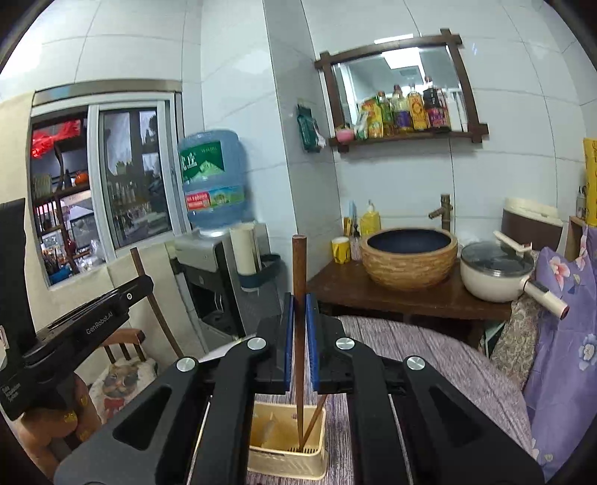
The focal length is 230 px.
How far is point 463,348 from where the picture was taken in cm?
39.9

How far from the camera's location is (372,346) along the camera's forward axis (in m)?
0.50

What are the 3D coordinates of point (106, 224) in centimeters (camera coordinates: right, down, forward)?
(-77.8, -6.6, 68.1)

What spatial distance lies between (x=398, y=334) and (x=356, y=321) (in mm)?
133

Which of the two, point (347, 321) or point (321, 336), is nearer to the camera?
point (321, 336)

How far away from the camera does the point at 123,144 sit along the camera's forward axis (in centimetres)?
75.1

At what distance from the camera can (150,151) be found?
2.868ft

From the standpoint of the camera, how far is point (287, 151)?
81.4cm

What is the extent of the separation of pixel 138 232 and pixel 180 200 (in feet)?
0.85

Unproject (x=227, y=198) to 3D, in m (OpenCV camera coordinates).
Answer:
(-0.267, -0.159, 0.821)

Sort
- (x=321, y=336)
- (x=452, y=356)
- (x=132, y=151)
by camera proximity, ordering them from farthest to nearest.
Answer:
(x=132, y=151) > (x=452, y=356) > (x=321, y=336)

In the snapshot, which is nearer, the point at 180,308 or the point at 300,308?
the point at 300,308

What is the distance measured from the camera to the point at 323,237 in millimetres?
1038

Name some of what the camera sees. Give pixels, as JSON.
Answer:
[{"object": "cream basket", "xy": [287, 453]}]

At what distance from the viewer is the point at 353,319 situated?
0.62 meters

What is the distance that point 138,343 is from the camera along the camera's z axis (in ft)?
1.94

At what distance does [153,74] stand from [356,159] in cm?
111.6

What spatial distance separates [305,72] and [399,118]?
49.8 centimetres
